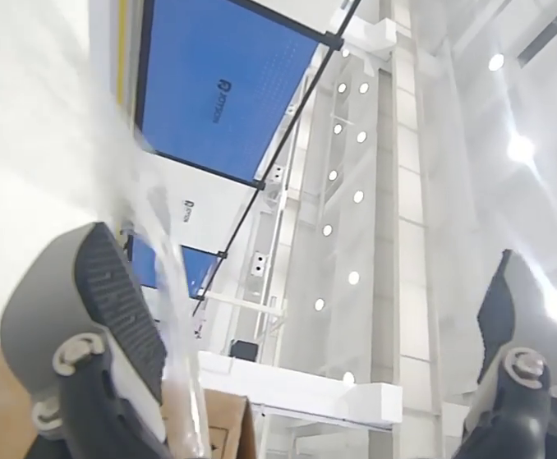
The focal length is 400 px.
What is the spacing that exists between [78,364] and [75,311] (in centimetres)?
1.3

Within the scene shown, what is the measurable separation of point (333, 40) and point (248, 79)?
0.603 m

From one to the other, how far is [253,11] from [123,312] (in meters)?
2.428

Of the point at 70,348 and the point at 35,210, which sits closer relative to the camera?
the point at 70,348

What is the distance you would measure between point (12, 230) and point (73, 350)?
19.3 cm

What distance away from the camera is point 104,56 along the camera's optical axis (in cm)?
220.2

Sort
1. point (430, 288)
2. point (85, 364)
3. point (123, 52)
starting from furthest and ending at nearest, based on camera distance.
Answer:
point (430, 288)
point (123, 52)
point (85, 364)

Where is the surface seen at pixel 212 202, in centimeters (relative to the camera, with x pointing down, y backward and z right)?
(-24.9, -365.0, -59.4)

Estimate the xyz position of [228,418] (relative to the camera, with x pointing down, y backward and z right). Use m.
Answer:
(0.119, -0.247, -0.031)

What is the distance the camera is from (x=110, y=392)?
0.077m

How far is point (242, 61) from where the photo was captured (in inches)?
96.65

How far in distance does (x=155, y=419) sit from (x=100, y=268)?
39mm

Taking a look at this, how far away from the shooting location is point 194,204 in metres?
3.743

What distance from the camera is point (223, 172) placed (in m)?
3.327

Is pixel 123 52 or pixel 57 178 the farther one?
pixel 123 52

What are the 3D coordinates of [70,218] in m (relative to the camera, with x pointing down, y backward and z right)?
(-0.009, -0.330, -0.170)

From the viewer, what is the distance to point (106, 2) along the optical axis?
1964 millimetres

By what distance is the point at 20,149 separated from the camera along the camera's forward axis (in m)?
0.215

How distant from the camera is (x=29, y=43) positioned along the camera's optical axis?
0.188 meters

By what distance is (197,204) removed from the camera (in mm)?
3712

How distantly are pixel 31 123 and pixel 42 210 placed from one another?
2.91 inches

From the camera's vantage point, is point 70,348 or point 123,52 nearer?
point 70,348

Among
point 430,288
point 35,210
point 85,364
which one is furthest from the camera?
point 430,288
